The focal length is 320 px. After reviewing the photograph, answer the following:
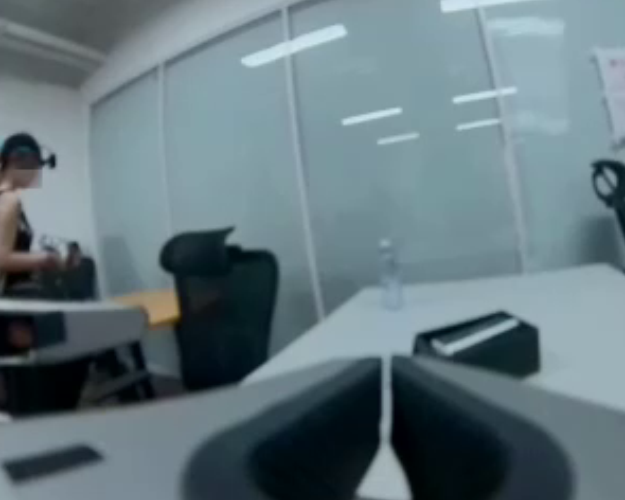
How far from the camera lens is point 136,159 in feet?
8.004

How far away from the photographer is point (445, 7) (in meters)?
1.243

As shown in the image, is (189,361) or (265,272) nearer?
(265,272)

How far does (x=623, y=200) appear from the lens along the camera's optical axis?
27.99 inches

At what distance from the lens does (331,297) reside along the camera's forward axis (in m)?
1.778

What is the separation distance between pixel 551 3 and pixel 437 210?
1.246m

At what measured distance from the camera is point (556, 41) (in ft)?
3.362

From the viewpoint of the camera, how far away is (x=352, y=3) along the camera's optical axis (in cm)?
147.1

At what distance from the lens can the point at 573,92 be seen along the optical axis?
1040 millimetres

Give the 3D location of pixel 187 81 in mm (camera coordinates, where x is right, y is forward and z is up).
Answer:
(-945, 2095, 1172)

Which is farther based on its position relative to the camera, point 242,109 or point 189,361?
point 242,109

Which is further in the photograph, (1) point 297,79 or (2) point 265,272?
(1) point 297,79

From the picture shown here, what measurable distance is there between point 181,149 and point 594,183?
2.433m

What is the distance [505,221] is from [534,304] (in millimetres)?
660

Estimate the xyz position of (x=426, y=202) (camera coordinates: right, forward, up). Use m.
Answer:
(0.552, 1.456, 0.227)

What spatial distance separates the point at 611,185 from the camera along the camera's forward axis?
866 millimetres

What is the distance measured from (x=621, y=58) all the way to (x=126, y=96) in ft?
11.491
